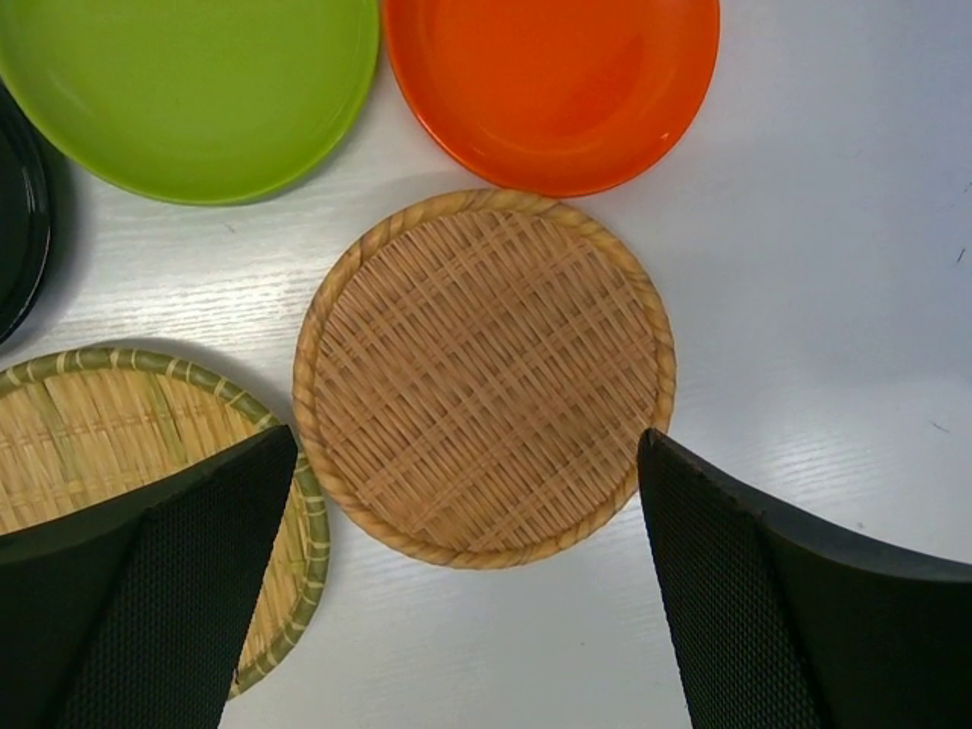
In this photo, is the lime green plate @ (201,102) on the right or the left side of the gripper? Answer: left
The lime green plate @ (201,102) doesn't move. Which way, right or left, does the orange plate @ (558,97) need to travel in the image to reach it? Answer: left
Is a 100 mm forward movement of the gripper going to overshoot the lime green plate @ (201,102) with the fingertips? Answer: nope
